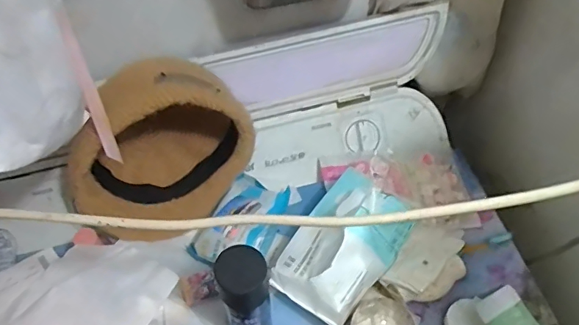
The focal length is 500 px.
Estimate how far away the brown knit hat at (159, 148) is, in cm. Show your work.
Endpoints: (69, 144), (254, 144)
Actual size ≈ 23.8 cm
Size in pixels = 254 - 69 = 185 px
Distance from the camera = focal length * actual size / size in pixels = 500 * 23.8 / 185 = 64.3 cm
